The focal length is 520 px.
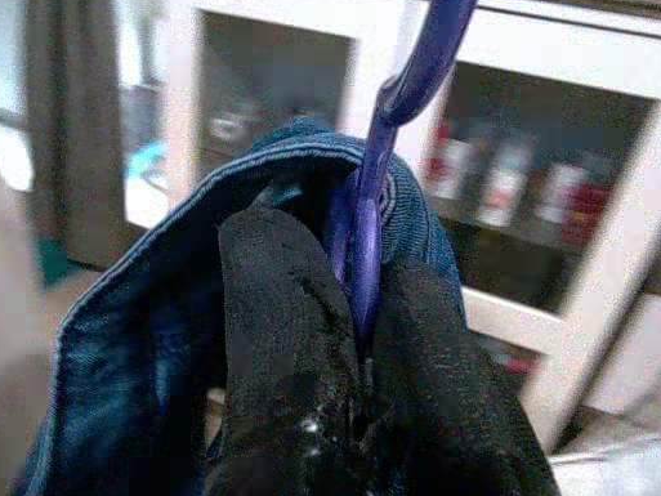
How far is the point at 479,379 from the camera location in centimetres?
6.5

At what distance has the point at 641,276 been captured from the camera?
2.368 ft

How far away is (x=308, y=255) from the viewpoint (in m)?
0.077

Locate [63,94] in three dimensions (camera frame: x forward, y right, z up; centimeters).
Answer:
(117.5, -61.9, 35.5)

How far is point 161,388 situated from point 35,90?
127.7cm

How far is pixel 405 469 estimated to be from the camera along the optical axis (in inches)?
2.50

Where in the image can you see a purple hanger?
[418, 65]

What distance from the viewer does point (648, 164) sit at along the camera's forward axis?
2.163ft

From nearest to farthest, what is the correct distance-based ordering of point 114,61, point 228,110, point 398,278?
point 398,278 → point 228,110 → point 114,61

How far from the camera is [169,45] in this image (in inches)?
31.30

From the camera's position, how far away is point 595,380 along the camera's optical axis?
2.678 ft

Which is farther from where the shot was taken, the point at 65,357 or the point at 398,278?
the point at 65,357

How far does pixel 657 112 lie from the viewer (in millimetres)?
628

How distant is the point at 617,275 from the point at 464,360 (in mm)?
753

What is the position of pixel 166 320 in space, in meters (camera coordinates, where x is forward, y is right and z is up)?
(0.137, -0.043, -0.019)

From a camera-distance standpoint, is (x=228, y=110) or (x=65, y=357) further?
(x=228, y=110)

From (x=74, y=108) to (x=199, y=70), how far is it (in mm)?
547

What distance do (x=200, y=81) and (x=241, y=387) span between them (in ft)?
2.708
